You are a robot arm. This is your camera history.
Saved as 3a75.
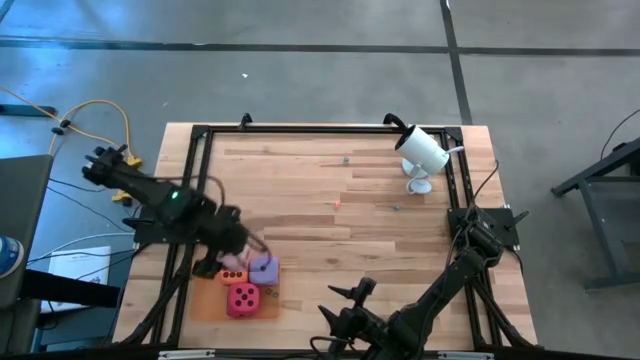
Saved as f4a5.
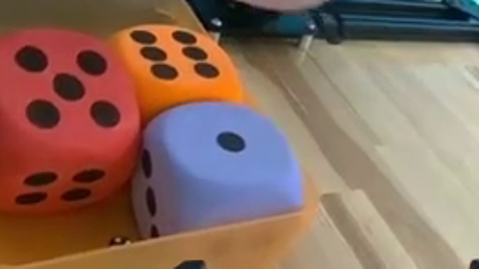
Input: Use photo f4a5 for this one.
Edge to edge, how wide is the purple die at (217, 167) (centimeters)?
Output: I'd estimate 9.5 centimetres.
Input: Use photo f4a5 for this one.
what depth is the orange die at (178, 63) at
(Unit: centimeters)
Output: Roughly 36.0 centimetres from the viewpoint.
